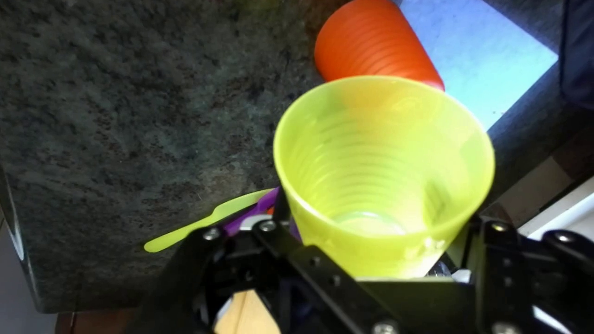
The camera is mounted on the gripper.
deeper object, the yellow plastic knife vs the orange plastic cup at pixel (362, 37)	the yellow plastic knife
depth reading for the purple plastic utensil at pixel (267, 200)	40 centimeters
